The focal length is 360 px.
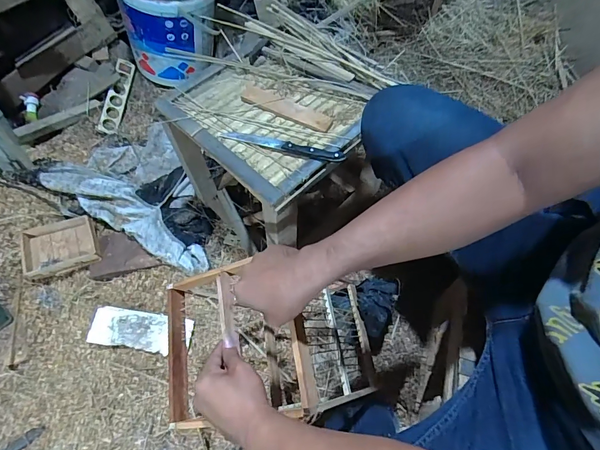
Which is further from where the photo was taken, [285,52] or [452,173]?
[285,52]

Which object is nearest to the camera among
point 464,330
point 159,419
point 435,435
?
point 435,435

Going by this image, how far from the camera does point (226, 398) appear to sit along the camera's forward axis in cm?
41.4

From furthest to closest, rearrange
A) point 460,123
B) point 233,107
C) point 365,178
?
point 365,178
point 233,107
point 460,123

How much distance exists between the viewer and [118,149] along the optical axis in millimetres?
1068

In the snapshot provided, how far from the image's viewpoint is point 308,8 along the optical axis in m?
1.362

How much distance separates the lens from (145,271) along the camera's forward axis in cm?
92.4

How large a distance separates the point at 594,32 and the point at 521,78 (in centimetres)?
24.1

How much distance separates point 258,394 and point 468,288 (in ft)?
1.337

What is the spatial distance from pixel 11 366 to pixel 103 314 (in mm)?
212

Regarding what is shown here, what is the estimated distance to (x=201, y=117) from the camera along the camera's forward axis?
69.1cm

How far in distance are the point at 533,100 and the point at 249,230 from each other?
1.070 metres

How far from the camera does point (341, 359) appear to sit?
577mm

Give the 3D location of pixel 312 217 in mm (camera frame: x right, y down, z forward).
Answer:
(32, -18, 956)

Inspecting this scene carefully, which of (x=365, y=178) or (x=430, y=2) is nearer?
(x=365, y=178)

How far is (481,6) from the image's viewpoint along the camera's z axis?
4.257ft

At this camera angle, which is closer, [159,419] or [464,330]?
[464,330]

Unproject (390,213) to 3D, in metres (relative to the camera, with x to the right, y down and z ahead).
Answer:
(0.098, -0.012, 0.391)

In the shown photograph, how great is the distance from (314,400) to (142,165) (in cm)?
85.5

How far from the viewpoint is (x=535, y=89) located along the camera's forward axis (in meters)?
1.231

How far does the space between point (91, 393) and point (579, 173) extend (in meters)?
0.965

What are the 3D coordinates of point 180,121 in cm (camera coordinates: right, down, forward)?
(-22.5, -19.4, 67.9)

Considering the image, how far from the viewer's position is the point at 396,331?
862 mm
